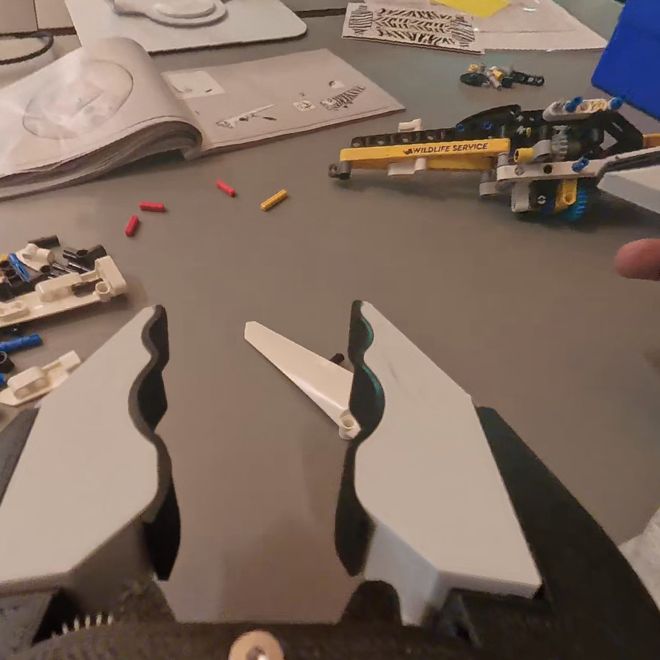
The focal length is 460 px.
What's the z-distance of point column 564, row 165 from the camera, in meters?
0.305 m
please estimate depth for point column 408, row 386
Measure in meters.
0.100 m
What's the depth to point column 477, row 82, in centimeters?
45.5 cm
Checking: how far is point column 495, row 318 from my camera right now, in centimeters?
27.0 cm
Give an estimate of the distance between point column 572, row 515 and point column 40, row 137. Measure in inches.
14.1 in
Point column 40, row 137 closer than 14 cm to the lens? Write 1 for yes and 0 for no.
0
